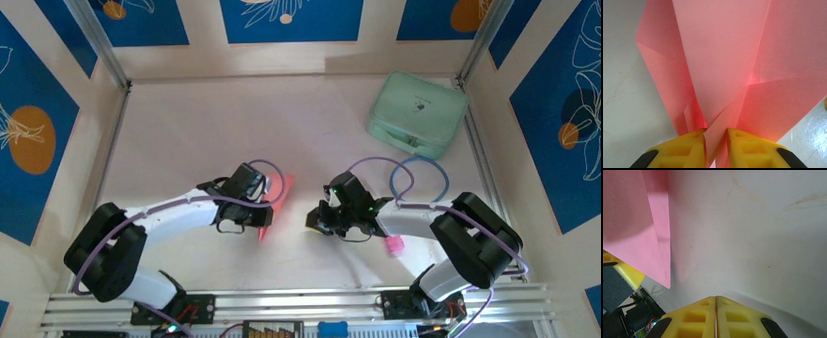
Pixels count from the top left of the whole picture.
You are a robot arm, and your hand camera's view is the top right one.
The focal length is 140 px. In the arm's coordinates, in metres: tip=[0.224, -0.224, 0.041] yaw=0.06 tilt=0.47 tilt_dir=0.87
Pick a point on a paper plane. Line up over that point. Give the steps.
Paper plane: pixel (722, 52)
Spot straight below the gripper: (717, 135)
Error right in the image ≈ -0.002 m
Error up in the image ≈ 0.053 m
Image right, in the arm's axes = (cos(yaw), sin(yaw)) = (cos(0.06), sin(0.06)) = (0.998, 0.060)
Image up, in the arm's axes = (-sin(yaw), cos(yaw)) = (-0.060, 0.998)
Move = error right × image right + error up × image up = -0.002 × (0.998, 0.060) + 0.053 × (-0.060, 0.998) = (-0.005, 0.053) m
Target = tip + move = (0.224, -0.224) + (-0.005, 0.053) = (0.219, -0.171) m
Distance to move = √((-0.005)² + 0.053²) = 0.053 m
Lined up to begin with (within 0.02 m)? 0.053 ≥ 0.02, so no
